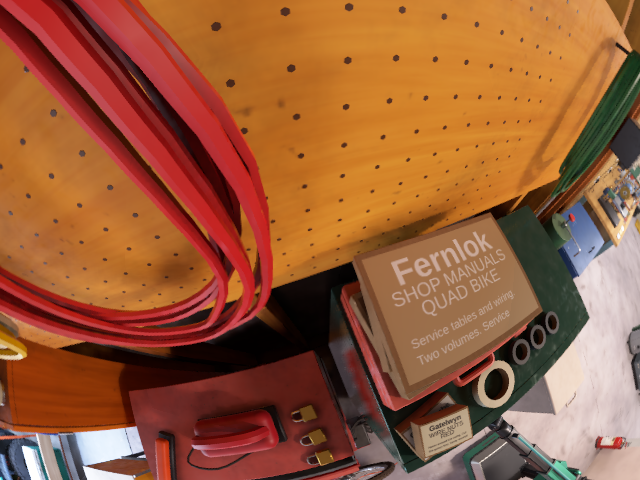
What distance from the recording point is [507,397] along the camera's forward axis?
36.0 cm

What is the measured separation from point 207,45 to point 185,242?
0.614ft

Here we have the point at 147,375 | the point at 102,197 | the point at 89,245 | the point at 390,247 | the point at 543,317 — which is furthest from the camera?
the point at 147,375

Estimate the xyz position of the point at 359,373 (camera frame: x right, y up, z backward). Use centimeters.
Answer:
(9.5, -32.3, -53.7)

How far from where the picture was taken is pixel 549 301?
0.48 meters

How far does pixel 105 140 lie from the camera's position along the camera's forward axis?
63 millimetres

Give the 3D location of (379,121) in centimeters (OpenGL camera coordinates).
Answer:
(4.9, 9.9, -18.7)

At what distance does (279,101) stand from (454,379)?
0.53 meters

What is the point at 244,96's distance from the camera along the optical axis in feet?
0.43

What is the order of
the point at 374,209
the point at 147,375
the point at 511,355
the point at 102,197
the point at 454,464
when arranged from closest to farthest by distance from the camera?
the point at 102,197 → the point at 374,209 → the point at 511,355 → the point at 147,375 → the point at 454,464

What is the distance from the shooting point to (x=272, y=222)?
10.02 inches

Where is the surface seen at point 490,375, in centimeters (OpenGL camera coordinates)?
(38.8, -30.8, -41.3)

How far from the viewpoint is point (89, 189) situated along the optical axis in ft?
0.42

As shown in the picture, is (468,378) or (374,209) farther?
(468,378)

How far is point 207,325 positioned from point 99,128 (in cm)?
26.0

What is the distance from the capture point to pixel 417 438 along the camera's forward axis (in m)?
0.31

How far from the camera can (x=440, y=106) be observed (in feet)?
0.62

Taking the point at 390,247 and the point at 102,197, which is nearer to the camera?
the point at 102,197

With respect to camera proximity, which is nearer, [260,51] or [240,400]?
[260,51]

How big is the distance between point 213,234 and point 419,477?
2.27 m

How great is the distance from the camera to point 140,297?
282 mm

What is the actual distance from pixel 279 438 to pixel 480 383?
18.46 inches
